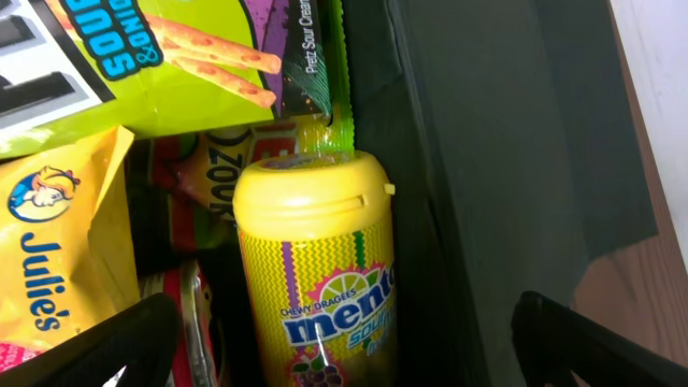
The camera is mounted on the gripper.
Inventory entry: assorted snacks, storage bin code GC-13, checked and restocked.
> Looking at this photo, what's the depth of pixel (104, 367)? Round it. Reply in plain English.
The estimated depth of pixel (104, 367) from the camera is 7 centimetres.
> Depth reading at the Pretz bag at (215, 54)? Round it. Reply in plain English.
The Pretz bag at (215, 54) sits 10 centimetres from the camera.
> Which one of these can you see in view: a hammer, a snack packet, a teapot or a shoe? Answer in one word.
Packet
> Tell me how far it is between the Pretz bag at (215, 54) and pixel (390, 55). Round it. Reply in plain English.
The segment joining the Pretz bag at (215, 54) and pixel (390, 55) has a length of 6 centimetres.
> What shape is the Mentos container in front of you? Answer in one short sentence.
It is roughly cylindrical, with rounded edges at the lid.
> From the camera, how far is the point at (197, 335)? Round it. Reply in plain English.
The estimated depth of the point at (197, 335) from the camera is 10 centimetres.
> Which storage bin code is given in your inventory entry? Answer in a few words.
Bin code GC-13
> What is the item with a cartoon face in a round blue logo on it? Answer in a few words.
A yellow Julie's snack packet
